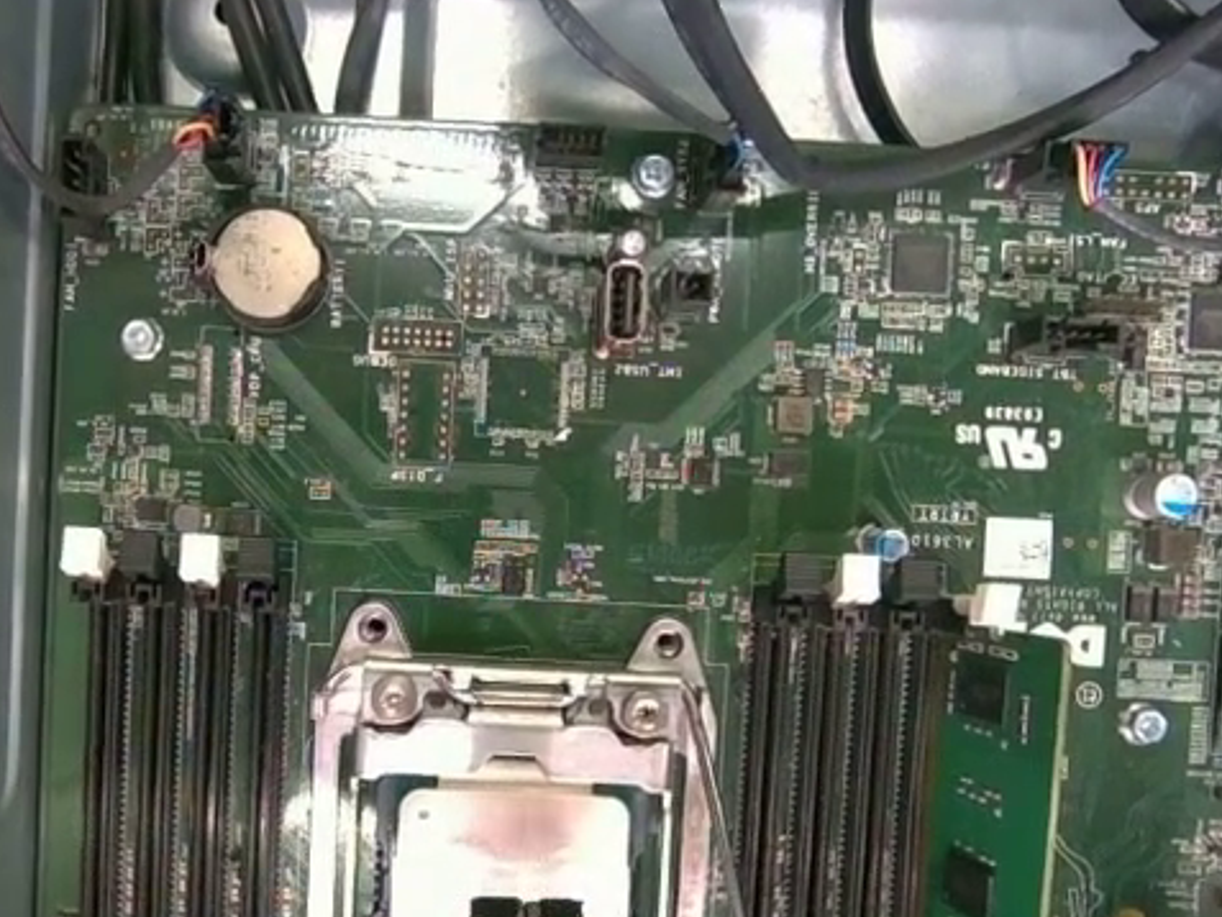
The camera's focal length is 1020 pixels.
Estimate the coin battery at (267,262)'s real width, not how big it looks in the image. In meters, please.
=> 0.022
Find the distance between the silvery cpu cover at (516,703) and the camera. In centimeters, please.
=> 18.8
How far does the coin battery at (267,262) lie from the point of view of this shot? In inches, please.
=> 7.3
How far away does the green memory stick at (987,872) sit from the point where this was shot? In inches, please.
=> 6.8
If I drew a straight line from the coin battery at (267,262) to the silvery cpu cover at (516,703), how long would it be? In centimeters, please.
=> 9.2
